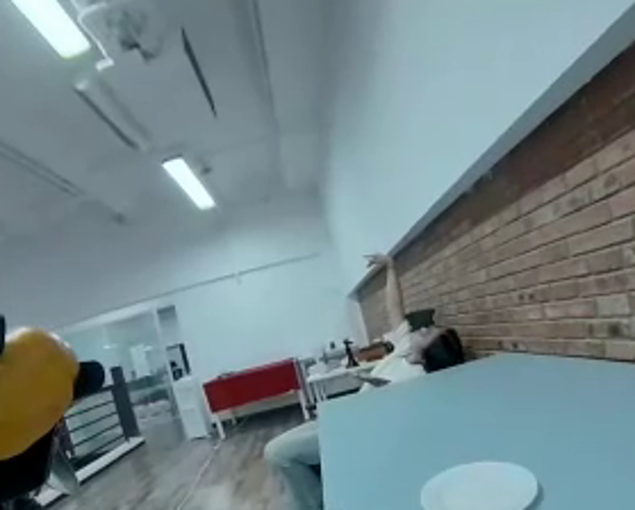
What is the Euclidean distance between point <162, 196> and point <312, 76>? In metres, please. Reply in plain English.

It's about 2.63 m.

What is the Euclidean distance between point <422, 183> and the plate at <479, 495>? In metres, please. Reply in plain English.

Best guess: 1.32 m.

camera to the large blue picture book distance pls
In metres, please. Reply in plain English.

I can't find the large blue picture book in this picture.

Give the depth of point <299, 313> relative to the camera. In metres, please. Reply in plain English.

Estimated at 4.49 m.

